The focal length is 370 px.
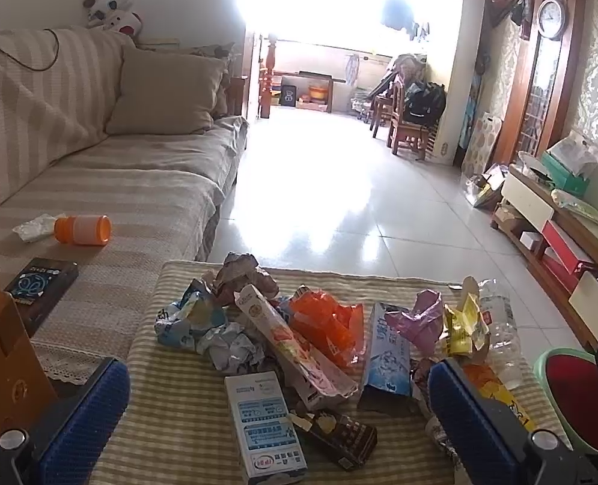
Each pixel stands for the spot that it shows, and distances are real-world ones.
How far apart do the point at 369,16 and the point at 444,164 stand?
6.686ft

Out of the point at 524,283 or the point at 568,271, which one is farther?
the point at 524,283

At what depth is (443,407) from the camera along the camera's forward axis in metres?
0.095

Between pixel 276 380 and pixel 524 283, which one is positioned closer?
pixel 276 380

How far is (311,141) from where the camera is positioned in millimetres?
3056

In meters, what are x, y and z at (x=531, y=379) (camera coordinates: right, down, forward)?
(0.332, 0.188, 0.421)

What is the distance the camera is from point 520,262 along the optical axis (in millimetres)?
1729

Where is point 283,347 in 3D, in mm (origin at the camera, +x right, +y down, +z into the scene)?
(-14, 102, 349)

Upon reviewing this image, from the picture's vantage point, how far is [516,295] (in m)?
1.436

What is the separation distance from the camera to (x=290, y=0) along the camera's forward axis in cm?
358.2

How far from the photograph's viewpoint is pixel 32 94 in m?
0.784

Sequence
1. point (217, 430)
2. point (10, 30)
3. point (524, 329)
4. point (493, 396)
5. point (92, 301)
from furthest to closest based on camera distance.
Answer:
point (524, 329)
point (10, 30)
point (92, 301)
point (493, 396)
point (217, 430)

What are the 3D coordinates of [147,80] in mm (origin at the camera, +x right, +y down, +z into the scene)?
(-650, -717, 1409)

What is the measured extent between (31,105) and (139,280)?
0.703m

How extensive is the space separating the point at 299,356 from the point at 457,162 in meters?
3.244

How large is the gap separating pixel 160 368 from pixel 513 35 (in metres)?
3.187

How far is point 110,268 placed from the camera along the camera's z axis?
0.599 metres

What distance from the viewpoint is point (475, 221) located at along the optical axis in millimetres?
2107

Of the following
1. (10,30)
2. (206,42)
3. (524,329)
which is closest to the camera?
(10,30)

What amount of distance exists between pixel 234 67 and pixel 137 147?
0.811m

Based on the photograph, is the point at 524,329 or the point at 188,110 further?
the point at 188,110

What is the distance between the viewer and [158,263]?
2.100 ft

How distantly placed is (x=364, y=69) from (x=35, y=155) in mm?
4330
